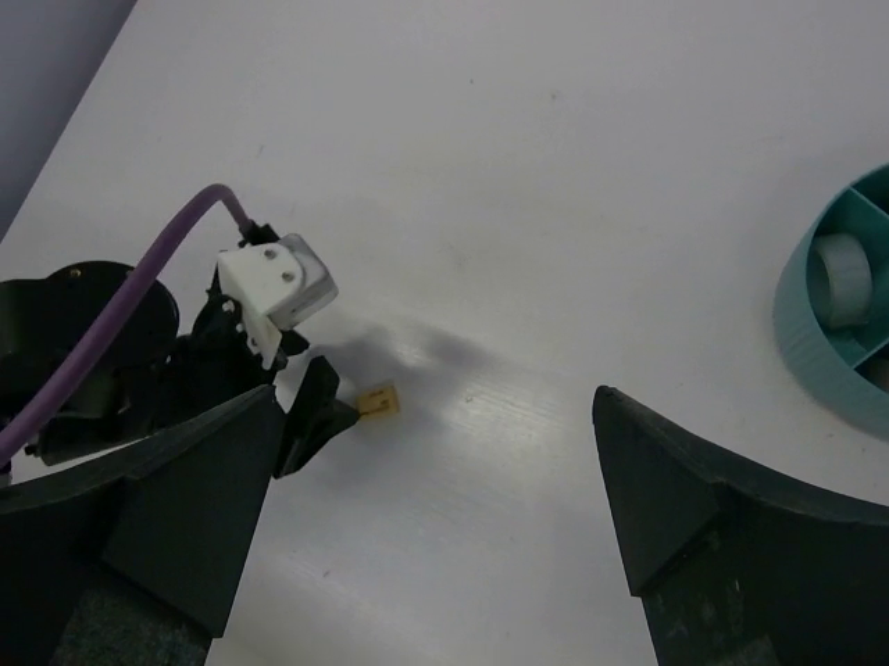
[request] What lateral offset separates the round teal organiser cup from the gripper's fingertips, in meters? Format: JSON Count right as positive.
[reply] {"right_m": 0.204}
[request] how far is the round teal organiser cup in front of gripper along the direction its pointing
Use meters. Format: JSON
[reply] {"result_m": 0.091}
